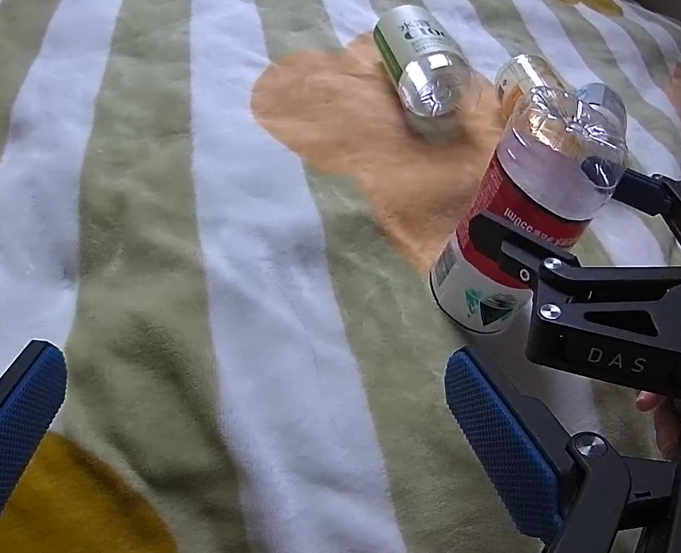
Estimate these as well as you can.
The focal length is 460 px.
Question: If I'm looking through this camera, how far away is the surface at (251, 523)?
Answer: From the lens, the surface at (251, 523) is about 0.172 meters away.

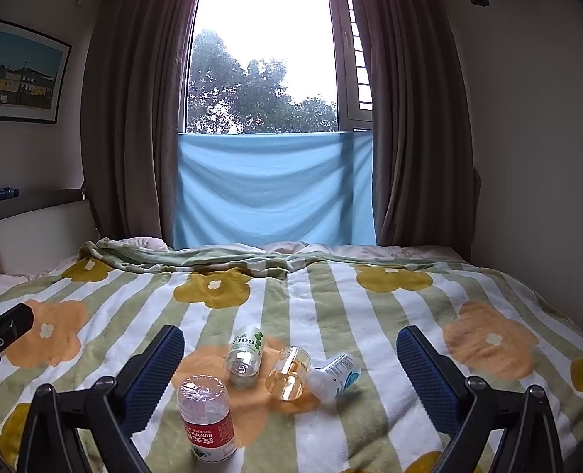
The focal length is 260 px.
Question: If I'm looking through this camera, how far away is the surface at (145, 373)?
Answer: From the lens, the surface at (145, 373) is about 0.071 meters away.

